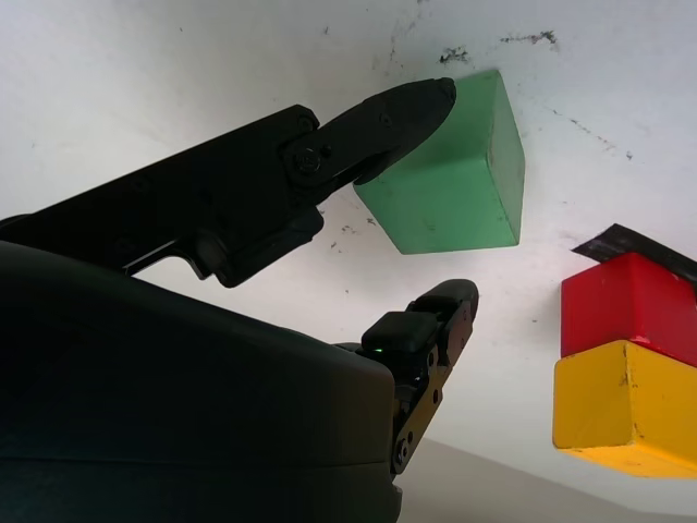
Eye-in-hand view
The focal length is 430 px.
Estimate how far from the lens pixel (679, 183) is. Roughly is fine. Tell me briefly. Estimated at 175 mm.
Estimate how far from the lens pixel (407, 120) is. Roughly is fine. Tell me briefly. Estimated at 106 mm.
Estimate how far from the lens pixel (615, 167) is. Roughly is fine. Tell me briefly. Estimated at 175 mm.
